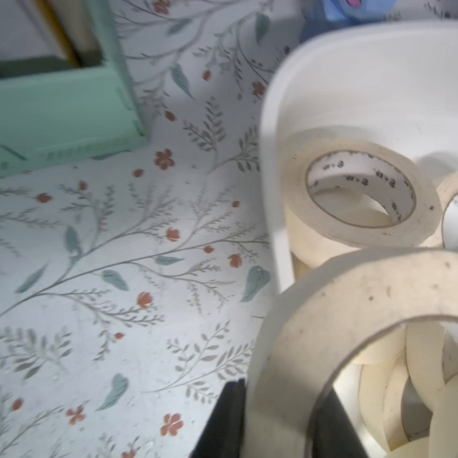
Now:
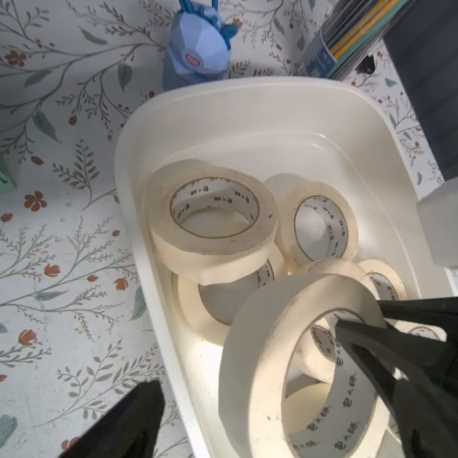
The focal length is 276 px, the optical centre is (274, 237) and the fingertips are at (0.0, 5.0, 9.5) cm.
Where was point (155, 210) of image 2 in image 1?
[288, 182]
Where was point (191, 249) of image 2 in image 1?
[334, 236]
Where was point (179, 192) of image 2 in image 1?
[314, 164]
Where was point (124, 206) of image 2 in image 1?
[267, 168]
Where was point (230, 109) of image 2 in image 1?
[392, 63]
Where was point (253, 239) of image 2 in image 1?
[412, 236]
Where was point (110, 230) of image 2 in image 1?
[230, 200]
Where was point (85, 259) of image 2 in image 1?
[203, 228]
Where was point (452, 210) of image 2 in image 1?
out of view
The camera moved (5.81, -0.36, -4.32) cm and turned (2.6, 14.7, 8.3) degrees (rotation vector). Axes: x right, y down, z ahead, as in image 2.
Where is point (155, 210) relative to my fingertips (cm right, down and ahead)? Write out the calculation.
Match in image 1: (288, 182)
Lens distortion: small
Without the rotation = (288, 182) rotated by (-2.6, -14.7, -8.3) degrees = (209, 198)
Disparity in x = 209 - 155 = 54 px
Pixels from centre = 209 - 274 = -65 px
Depth = (focal length · move right - pixels from centre · move ahead) / disparity = (276 · 5.81 - (-65) · (-4.32)) / 54 = (1603.56 - 280.8) / 54 = 1322.76 / 54 = 24.5 cm
Right of the camera ≈ -10.5 cm
Down from the camera ≈ -2.2 cm
Offset = (right, down, depth) - fingertips = (-10.5, -2.2, 24.5) - (0.0, 5.0, 9.5) = (-10.5, -7.2, 15.0) cm
Would the fingertips close on that exact spot? no
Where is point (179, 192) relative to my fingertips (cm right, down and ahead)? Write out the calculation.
Match in image 1: (314, 164)
Lens distortion: small
Without the rotation = (314, 164) rotated by (-2.6, -14.7, -8.3) degrees = (233, 177)
Disparity in x = 233 - 179 = 54 px
Pixels from centre = 233 - 274 = -41 px
Depth = (focal length · move right - pixels from centre · move ahead) / disparity = (276 · 5.81 - (-41) · (-4.32)) / 54 = (1603.56 - 177.12) / 54 = 1426.44 / 54 = 26.4 cm
Right of the camera ≈ -9.0 cm
Down from the camera ≈ -4.1 cm
Offset = (right, down, depth) - fingertips = (-9.0, -4.1, 26.4) - (0.0, 5.0, 9.5) = (-9.0, -9.1, 16.9) cm
Would the fingertips close on that exact spot? no
